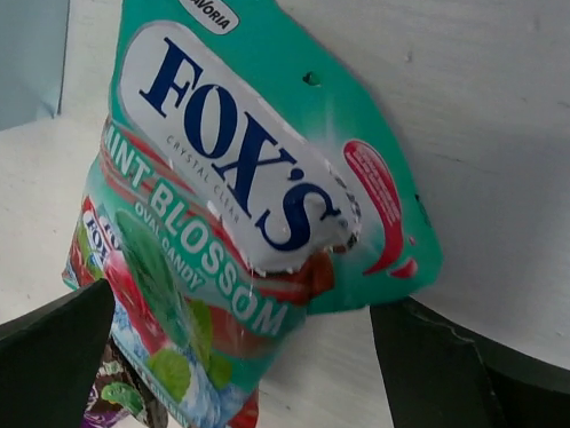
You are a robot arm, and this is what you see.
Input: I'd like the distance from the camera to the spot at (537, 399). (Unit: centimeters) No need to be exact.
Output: Roughly 6 centimeters
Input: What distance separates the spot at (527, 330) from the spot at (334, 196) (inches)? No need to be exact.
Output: Roughly 3 inches
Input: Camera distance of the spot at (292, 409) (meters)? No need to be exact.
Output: Roughly 0.21 meters
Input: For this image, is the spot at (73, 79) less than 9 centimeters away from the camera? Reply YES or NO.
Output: NO
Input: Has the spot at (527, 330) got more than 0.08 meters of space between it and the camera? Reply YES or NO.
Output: YES
